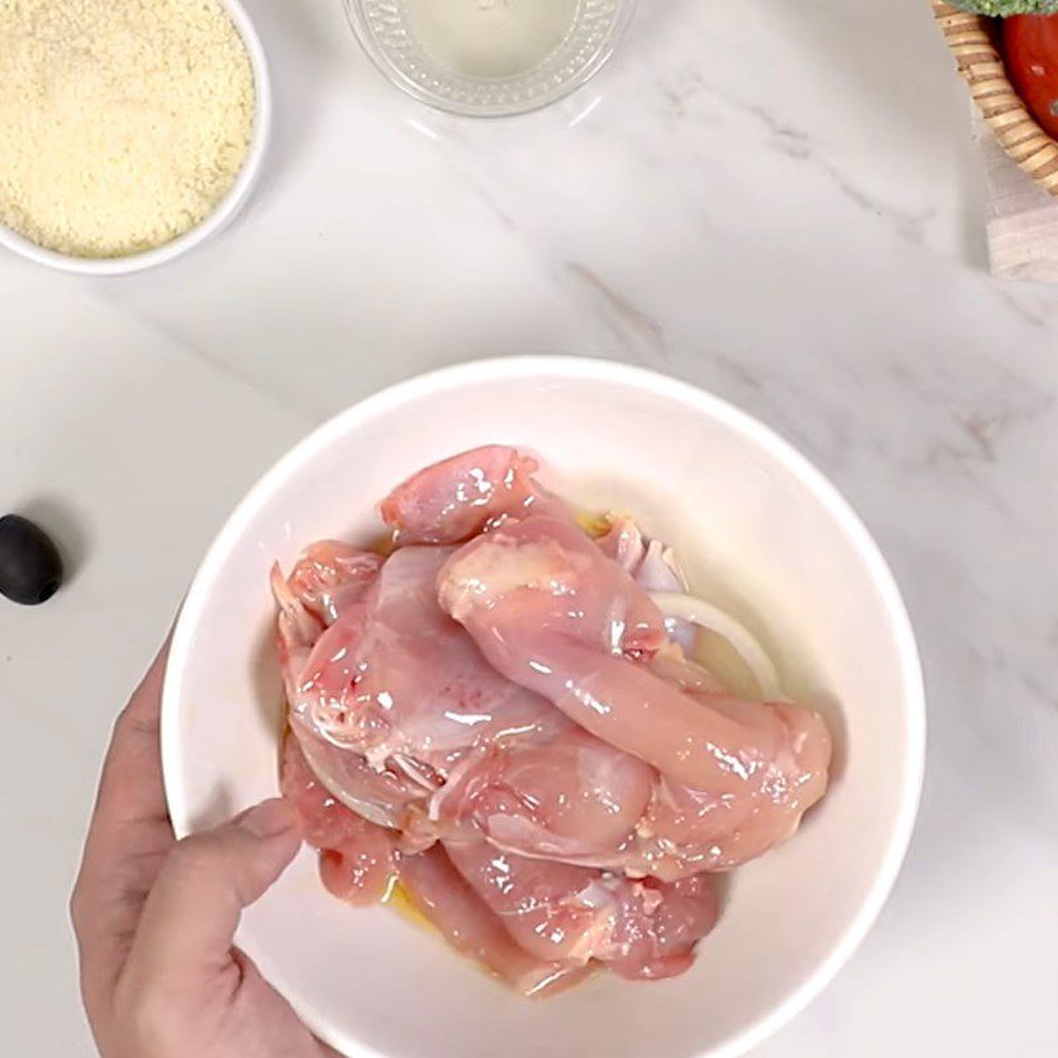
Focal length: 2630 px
Measured from the camera, the raw chicken piece at (619, 694) is 64 cm away.
Relative to the camera, the spot at pixel (614, 684) sits at a depth of 64 cm.
The camera is separated from the spot at pixel (683, 312) by 73 cm.
From where the picture was taken, the spot at pixel (757, 85) is about 73 cm away.
Measured point to point, the spot at pixel (757, 85) and the raw chicken piece at (619, 694) are 19 cm apart.
The z-distance from the camera to the spot at pixel (163, 42) is 72 cm.
